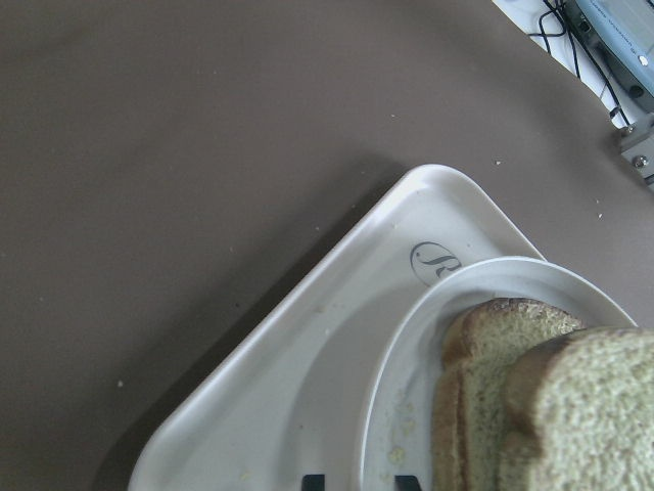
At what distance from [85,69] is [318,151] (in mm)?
107

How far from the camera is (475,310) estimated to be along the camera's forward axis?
7.64 inches

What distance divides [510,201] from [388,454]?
0.582ft

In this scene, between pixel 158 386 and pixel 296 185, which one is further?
pixel 296 185

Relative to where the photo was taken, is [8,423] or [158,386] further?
[158,386]

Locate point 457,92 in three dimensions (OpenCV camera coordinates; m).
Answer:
(0.082, -0.099, 0.302)

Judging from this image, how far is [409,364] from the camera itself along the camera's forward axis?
0.19m

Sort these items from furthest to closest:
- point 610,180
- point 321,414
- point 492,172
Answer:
point 610,180
point 492,172
point 321,414

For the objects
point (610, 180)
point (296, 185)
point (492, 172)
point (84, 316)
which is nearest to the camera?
point (84, 316)

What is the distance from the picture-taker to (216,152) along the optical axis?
210mm

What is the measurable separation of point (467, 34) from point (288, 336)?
25.7cm

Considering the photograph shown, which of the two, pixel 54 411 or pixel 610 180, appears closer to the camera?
pixel 54 411

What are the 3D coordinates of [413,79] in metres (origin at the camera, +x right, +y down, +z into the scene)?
(0.052, -0.102, 0.288)

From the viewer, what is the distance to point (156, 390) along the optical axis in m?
0.17

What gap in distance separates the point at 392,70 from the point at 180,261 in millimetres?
176

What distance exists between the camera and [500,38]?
347 mm

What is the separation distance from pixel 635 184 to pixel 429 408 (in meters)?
0.28

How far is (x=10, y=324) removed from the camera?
0.504 ft

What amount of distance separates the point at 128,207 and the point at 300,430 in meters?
0.11

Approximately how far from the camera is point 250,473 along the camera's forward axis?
167 millimetres

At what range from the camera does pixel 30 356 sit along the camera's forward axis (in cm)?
15.3

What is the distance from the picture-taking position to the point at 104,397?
0.16 metres

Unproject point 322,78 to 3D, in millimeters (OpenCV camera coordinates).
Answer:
(-3, -91, 255)
